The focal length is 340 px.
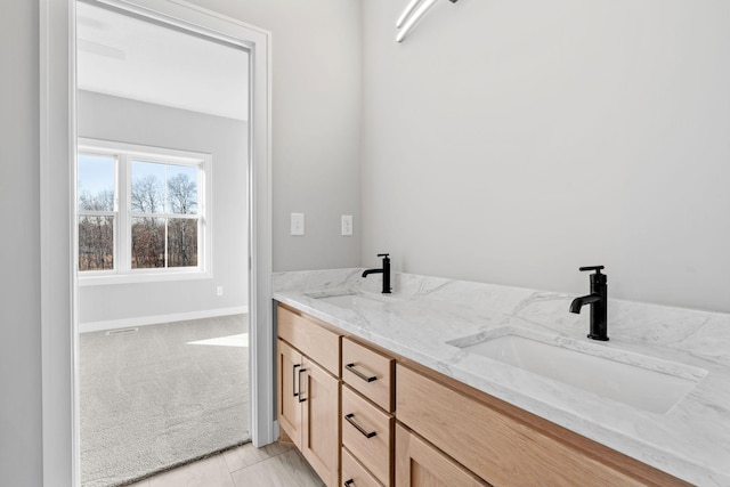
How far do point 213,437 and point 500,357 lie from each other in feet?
5.25

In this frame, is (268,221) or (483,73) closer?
(483,73)

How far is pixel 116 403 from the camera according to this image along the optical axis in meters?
2.21

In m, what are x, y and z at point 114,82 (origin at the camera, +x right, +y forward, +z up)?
(-2.58, 3.55, 1.66)

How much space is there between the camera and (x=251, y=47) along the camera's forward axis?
1752 mm

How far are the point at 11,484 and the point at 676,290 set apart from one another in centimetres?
228

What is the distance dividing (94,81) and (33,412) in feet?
11.6

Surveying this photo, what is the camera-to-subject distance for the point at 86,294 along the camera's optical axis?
380 centimetres

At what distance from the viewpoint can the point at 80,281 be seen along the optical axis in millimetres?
3797

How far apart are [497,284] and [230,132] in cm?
431

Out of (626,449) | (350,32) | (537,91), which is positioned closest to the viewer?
(626,449)

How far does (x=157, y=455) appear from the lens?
169cm

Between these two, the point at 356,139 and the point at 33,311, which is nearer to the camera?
the point at 33,311

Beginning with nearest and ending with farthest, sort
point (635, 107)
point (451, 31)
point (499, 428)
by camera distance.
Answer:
point (499, 428) → point (635, 107) → point (451, 31)

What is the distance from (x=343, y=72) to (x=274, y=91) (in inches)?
18.8

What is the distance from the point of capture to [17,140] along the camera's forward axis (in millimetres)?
1268

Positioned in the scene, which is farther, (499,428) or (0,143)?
(0,143)

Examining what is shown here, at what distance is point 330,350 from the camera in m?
1.27

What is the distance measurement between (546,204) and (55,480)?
2.11 meters

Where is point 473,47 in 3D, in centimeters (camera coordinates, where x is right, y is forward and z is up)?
(45, 142, 81)

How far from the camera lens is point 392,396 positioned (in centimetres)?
97

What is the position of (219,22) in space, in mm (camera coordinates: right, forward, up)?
(-694, 1644, 1056)

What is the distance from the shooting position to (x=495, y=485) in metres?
0.69
